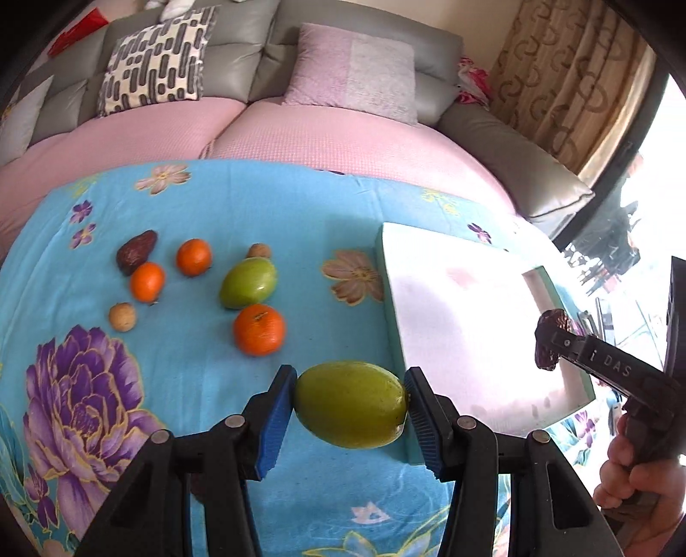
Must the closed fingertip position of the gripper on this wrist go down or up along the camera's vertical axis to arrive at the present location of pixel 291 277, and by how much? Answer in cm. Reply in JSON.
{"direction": "up", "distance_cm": 5.8}

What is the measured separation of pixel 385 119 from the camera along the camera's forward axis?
61.4 cm

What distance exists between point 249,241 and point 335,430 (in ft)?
0.71

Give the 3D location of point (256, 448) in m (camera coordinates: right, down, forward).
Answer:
(-0.027, 0.043, 0.065)

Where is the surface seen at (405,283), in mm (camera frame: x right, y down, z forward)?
(60, -19, 269)

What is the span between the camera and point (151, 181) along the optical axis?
0.27 metres

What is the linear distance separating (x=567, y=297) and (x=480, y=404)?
0.35m

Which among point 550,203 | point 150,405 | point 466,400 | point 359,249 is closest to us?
point 150,405

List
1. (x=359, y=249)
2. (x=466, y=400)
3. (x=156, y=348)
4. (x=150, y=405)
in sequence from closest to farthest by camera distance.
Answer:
(x=150, y=405), (x=156, y=348), (x=466, y=400), (x=359, y=249)

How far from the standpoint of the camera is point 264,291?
0.673ft

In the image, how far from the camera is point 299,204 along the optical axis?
0.30 m

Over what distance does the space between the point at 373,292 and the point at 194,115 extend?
2.096 ft

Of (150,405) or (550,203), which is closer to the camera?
(150,405)

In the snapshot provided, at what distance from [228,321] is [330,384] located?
0.14 m

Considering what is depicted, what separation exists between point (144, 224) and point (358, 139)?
435 millimetres

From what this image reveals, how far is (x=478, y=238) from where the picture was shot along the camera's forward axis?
37.5 centimetres

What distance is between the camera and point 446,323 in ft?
0.83

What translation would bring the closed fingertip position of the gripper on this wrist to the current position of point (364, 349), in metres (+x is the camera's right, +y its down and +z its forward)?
(0.014, 0.005, 0.087)

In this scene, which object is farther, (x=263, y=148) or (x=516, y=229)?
(x=516, y=229)

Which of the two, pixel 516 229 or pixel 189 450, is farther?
pixel 516 229

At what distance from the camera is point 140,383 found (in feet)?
0.48

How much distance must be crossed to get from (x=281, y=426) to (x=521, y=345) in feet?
0.97

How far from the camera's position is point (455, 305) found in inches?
10.70

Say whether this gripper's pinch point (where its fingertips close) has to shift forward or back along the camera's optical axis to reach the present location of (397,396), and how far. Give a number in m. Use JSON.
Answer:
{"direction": "back", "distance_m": 0.033}

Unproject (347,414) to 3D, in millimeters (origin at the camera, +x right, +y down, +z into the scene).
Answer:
(0, 43, 94)

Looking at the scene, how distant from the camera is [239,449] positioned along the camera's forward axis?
2.52 inches

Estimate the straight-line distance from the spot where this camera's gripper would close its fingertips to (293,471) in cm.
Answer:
8.9
